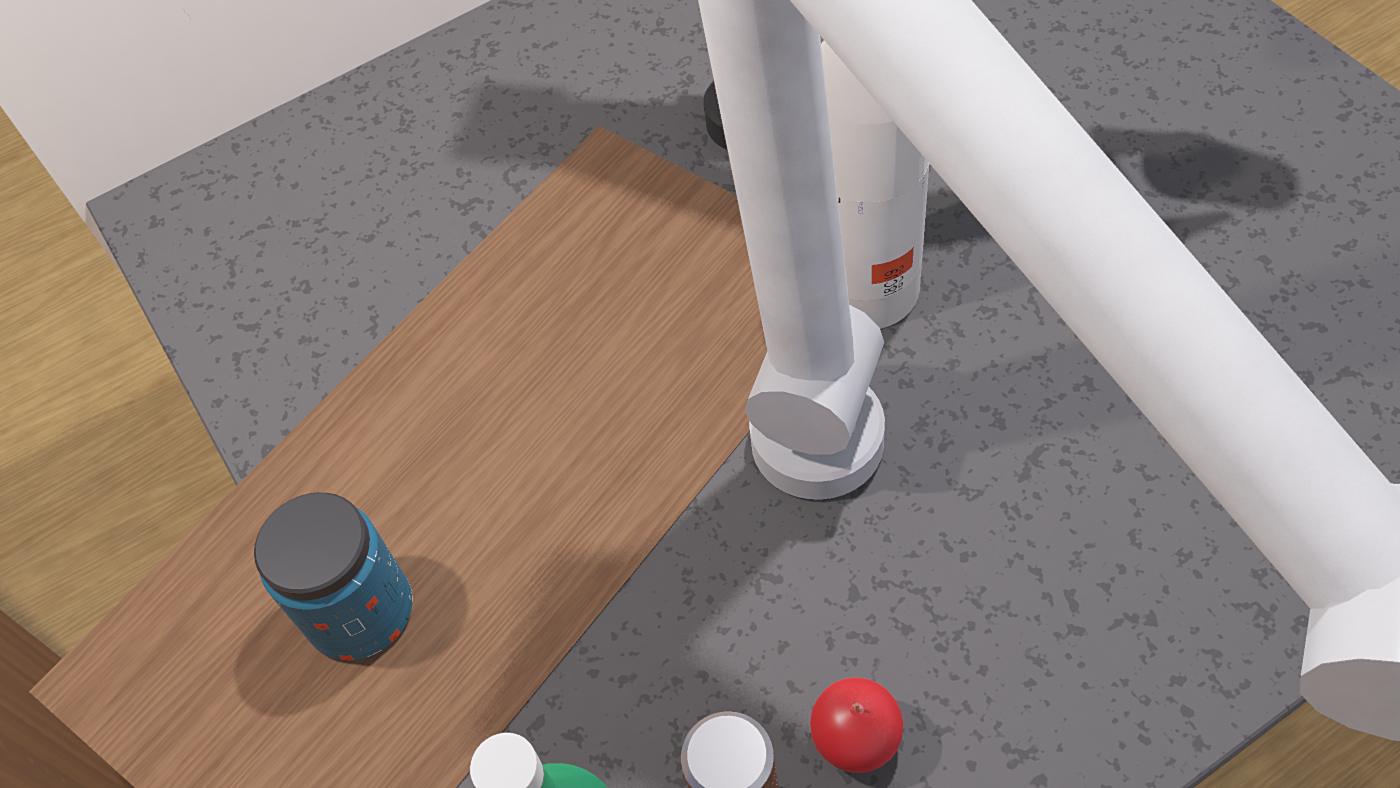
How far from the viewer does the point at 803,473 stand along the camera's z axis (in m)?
0.983

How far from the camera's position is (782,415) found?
935mm

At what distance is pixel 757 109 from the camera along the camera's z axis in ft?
2.330

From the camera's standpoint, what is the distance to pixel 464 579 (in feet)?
3.280

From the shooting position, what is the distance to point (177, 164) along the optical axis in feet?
4.136

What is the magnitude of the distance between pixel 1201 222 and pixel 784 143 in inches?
21.02

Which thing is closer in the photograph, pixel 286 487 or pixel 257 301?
pixel 286 487

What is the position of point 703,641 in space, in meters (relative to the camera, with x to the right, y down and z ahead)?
(0.002, 0.174, 0.958)

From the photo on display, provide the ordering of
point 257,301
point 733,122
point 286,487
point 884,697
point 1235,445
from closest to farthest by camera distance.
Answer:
point 1235,445 < point 733,122 < point 884,697 < point 286,487 < point 257,301

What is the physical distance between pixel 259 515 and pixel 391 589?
167mm

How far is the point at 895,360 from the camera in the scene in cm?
107.2

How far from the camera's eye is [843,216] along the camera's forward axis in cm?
97.9

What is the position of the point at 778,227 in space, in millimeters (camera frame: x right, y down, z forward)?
(45, -96, 786)

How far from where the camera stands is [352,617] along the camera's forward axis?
3.008 ft

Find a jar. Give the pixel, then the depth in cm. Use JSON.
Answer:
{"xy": [333, 575], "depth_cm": 88.2}

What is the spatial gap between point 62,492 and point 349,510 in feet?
4.708

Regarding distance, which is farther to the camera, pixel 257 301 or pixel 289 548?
pixel 257 301

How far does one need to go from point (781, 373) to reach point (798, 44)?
288mm
